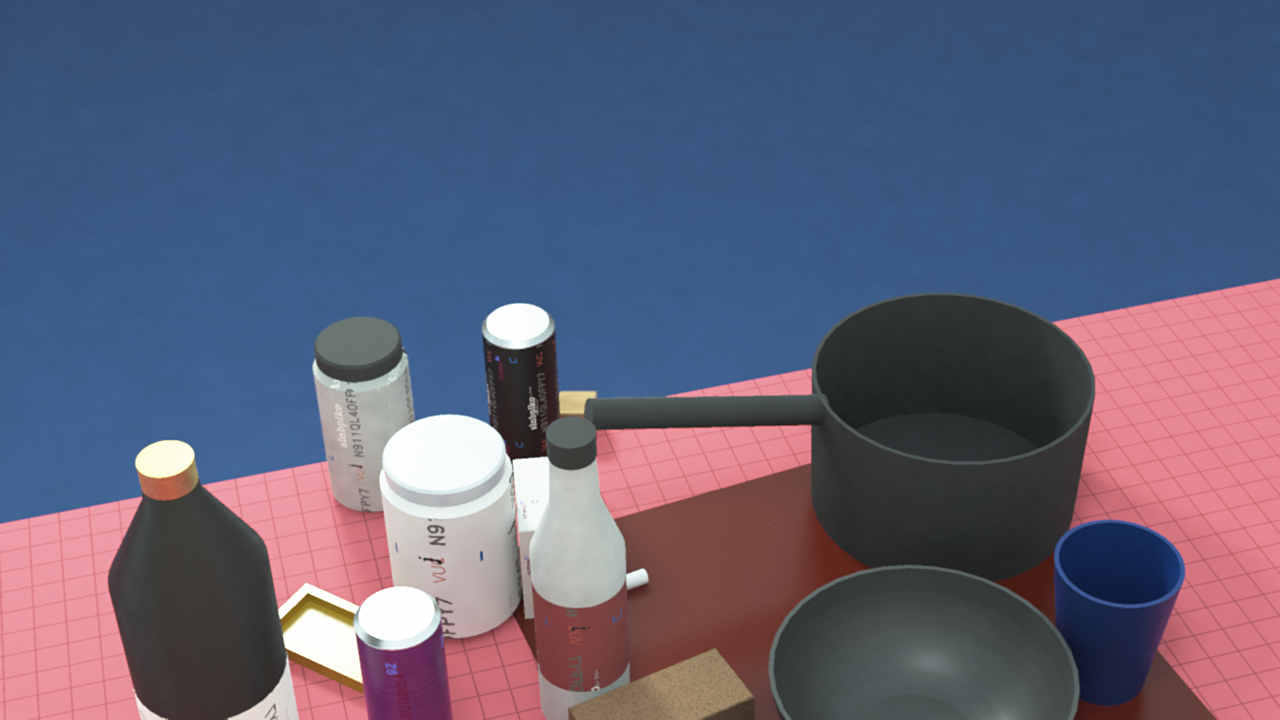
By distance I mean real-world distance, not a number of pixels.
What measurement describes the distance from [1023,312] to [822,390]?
6.30 inches

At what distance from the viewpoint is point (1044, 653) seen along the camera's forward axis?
4.174 ft

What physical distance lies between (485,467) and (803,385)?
0.372 metres

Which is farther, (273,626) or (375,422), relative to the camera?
(375,422)

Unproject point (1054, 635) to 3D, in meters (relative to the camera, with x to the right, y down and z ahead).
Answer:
(0.266, 0.177, 1.262)

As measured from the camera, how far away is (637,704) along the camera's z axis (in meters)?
1.256

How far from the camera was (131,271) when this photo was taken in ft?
10.357

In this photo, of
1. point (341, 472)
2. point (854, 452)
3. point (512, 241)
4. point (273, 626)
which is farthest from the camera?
point (512, 241)

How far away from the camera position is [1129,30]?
373.3cm

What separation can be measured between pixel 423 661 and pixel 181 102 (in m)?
2.584

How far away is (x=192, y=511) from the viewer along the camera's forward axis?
41.18 inches

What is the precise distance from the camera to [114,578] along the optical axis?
42.07 inches

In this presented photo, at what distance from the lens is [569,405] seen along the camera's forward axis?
4.989 feet

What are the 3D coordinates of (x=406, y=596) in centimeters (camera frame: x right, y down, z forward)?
(-14.3, 14.5, 120.6)

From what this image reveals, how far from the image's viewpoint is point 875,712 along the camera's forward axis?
1.293 metres

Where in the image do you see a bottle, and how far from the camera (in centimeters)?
[577, 578], 120.5 centimeters

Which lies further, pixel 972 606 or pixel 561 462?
pixel 972 606

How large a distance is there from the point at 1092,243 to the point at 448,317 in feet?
3.404
